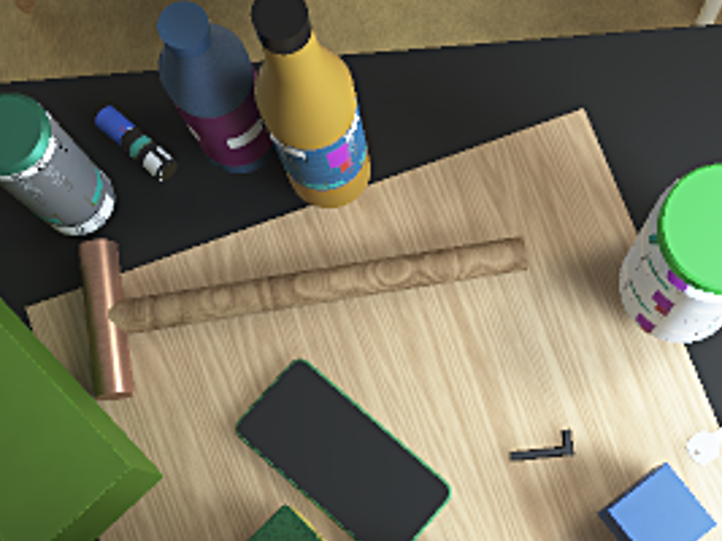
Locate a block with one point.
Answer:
[655, 518]

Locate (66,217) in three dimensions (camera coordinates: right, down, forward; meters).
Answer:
(-0.200, -0.035, 0.765)

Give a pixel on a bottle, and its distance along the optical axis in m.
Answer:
(212,87), 0.686 m

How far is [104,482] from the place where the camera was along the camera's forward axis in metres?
0.680

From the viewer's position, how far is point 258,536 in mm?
707

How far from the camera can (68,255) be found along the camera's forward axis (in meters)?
0.804

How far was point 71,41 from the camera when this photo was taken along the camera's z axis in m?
1.869

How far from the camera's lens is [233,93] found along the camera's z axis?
696 mm

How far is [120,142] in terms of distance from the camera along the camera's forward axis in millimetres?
808

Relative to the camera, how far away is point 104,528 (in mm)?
742

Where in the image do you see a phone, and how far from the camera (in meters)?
(344,461), 0.739 meters

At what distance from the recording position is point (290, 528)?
706 millimetres

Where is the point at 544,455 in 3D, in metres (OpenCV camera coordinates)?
(0.128, 0.129, 0.730)
